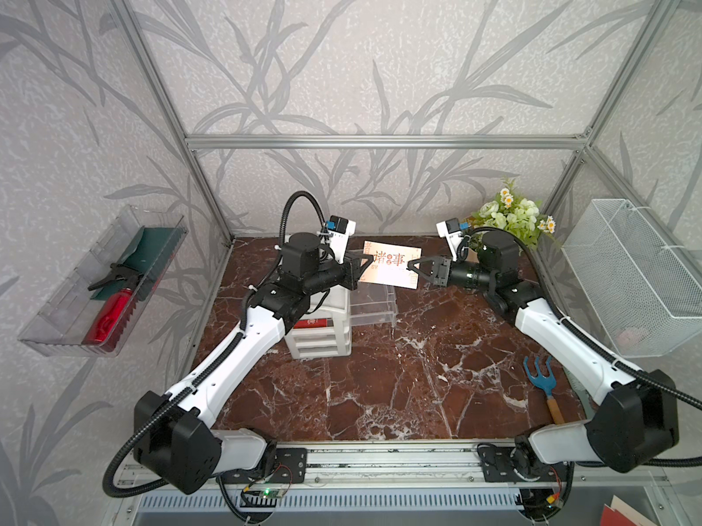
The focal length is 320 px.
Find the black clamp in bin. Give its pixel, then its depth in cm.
(119, 272), 67.2 cm
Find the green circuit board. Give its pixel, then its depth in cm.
(267, 492), 72.1 cm
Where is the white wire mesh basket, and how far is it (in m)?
(655, 305), 0.619 m
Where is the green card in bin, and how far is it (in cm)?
(158, 247), 69.8 cm
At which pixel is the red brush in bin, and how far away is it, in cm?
(112, 316), 59.8 cm
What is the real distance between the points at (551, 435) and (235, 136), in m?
1.073
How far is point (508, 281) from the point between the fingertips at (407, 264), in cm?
21.5
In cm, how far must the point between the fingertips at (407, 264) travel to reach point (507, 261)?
21.8
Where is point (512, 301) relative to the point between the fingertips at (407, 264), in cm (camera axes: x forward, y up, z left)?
-16.2, -6.5, -16.7
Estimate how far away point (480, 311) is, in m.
1.021
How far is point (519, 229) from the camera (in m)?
0.834
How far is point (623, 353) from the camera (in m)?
0.716
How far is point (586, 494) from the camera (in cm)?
71.4
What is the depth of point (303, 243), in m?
0.566
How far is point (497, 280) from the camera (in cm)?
61.5
